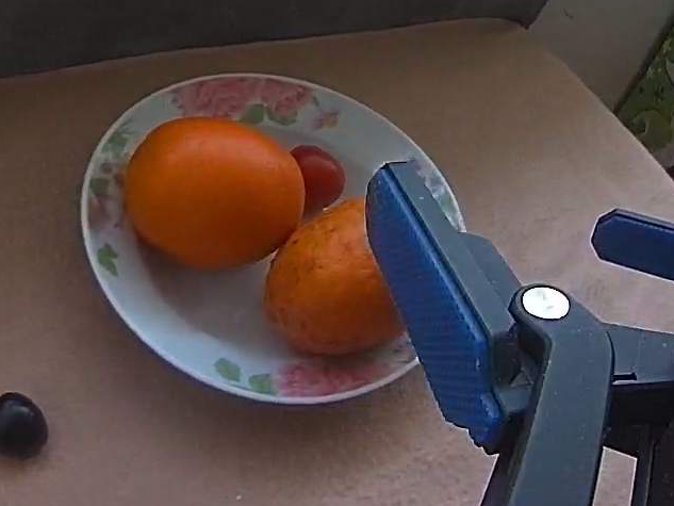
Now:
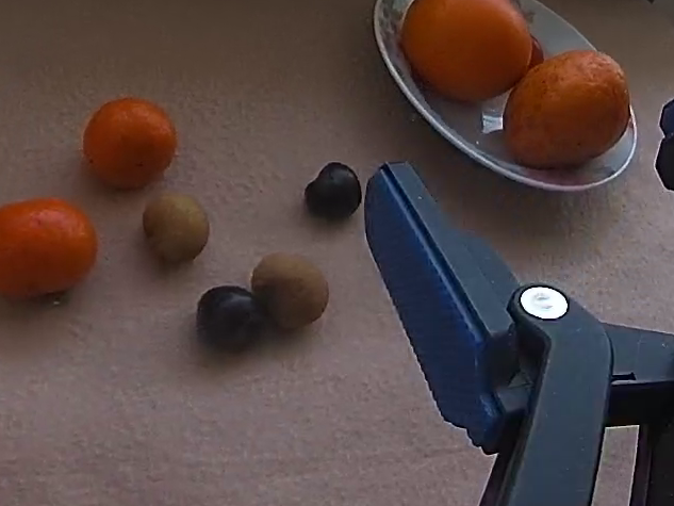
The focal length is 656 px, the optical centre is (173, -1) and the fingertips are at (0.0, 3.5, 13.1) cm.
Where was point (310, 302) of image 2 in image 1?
out of view
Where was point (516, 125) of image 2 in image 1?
[271, 311]
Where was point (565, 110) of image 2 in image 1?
[325, 304]
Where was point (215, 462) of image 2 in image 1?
out of view
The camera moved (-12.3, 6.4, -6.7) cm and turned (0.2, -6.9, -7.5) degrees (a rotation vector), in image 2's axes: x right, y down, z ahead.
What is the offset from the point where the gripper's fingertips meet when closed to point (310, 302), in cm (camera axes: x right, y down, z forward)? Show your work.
Match in image 1: out of view, so can't triangulate
Depth ≈ 21.0 cm
Right of the camera ≈ 4.8 cm
Down from the camera ≈ 10.7 cm
From the fingertips = (right, down, depth) - fingertips = (4.8, 10.7, 21.0) - (0.0, 3.5, 13.1) = (4.8, 7.2, 7.9) cm
Between the fingers? no
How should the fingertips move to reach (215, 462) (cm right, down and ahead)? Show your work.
Match in image 1: out of view, so can't triangulate
Depth ≈ 17.0 cm
Right of the camera ≈ 1.3 cm
Down from the camera ≈ 14.7 cm
From the fingertips = (right, down, depth) - fingertips = (1.3, 14.7, 17.0) - (0.0, 3.5, 13.1) = (1.3, 11.2, 3.9) cm
Between the fingers? no
